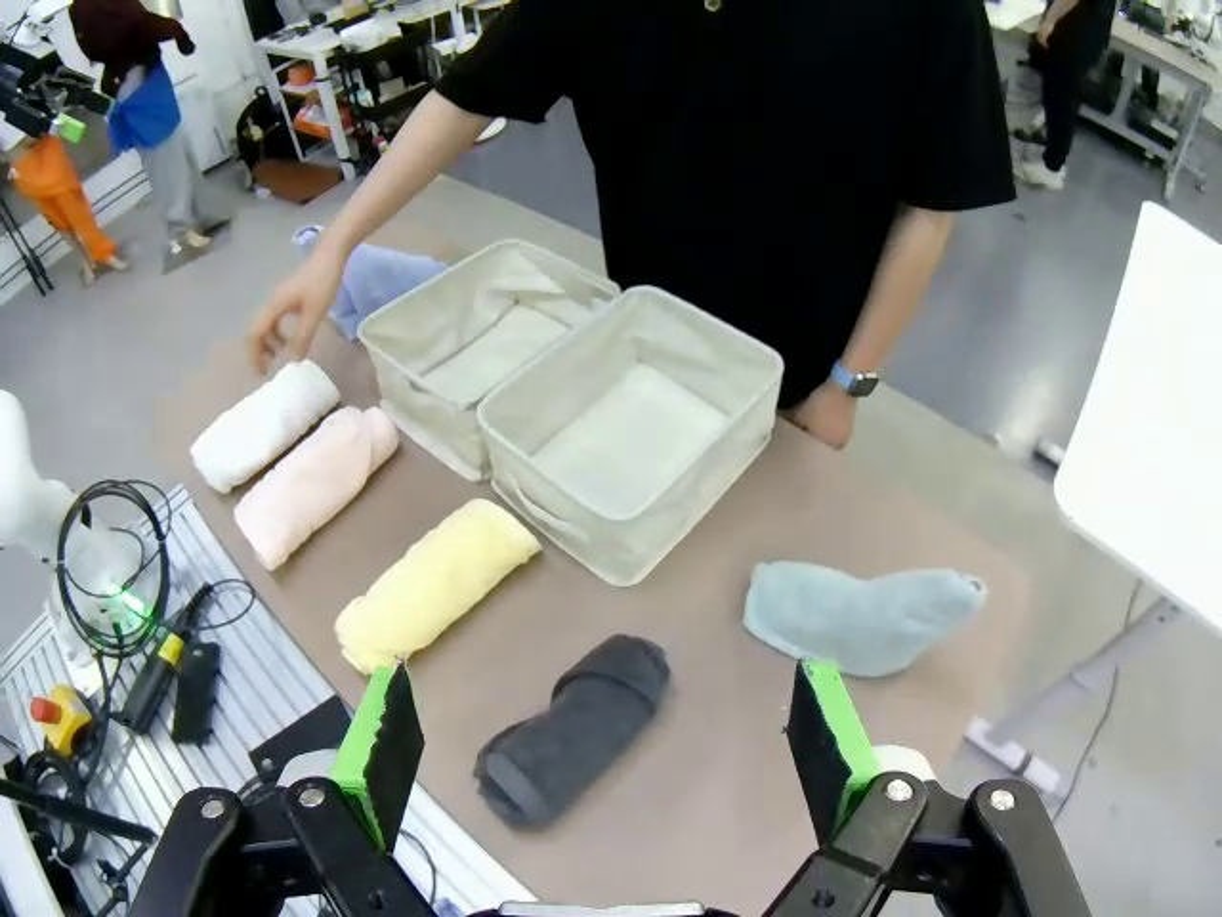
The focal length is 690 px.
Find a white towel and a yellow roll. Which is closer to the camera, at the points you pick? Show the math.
White towel: at (239, 444), depth ≈ 80.8 cm
Yellow roll: at (455, 564), depth ≈ 67.8 cm
Comparison: 67.8 < 80.8
Closer: yellow roll
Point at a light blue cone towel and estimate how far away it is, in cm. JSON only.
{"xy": [871, 625], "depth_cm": 57.1}
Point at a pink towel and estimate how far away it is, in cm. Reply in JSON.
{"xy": [325, 472], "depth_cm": 76.0}
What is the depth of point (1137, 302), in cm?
101.6
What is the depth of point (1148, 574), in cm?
70.4
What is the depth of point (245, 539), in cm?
78.9
